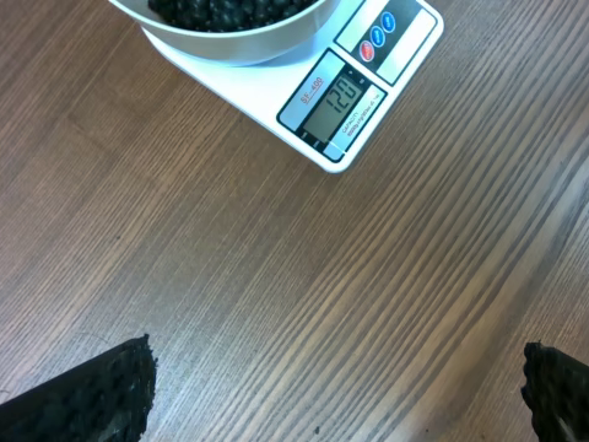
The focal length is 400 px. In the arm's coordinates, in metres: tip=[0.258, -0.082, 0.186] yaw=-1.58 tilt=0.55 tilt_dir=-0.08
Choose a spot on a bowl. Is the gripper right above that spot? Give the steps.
Bowl: pixel (242, 48)
Where the gripper would land: (335, 294)
Gap right in the image ≈ -0.054 m
Gap up in the image ≈ 0.140 m
Image right, in the arm's axes = (cos(yaw), sin(yaw)) = (cos(-1.58), sin(-1.58)) = (-0.009, -1.000)
Image up, in the arm's axes = (-sin(yaw), cos(yaw)) = (1.000, -0.009)
Move = gap right * image right + gap up * image up = -0.054 * (-0.009, -1.000) + 0.140 * (1.000, -0.009) = (0.140, 0.053) m
Target = tip + move = (0.258, -0.082) + (0.140, 0.053) = (0.398, -0.029) m
Length of the move = sqrt(0.140^2 + 0.053^2) = 0.150 m
Lined up (within 0.02 m)? 0.150 >= 0.02, so no
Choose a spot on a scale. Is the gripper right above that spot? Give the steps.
Scale: pixel (318, 93)
Where the gripper would land: (335, 294)
Gap right in the image ≈ -0.014 m
Gap up in the image ≈ 0.143 m
Image right, in the arm's axes = (cos(yaw), sin(yaw)) = (cos(-1.58), sin(-1.58)) = (-0.009, -1.000)
Image up, in the arm's axes = (-sin(yaw), cos(yaw)) = (1.000, -0.009)
Move = gap right * image right + gap up * image up = -0.014 * (-0.009, -1.000) + 0.143 * (1.000, -0.009) = (0.143, 0.013) m
Target = tip + move = (0.258, -0.082) + (0.143, 0.013) = (0.401, -0.069) m
Length of the move = sqrt(0.143^2 + 0.013^2) = 0.144 m
Lined up (within 0.02 m)? 0.144 >= 0.02, so no
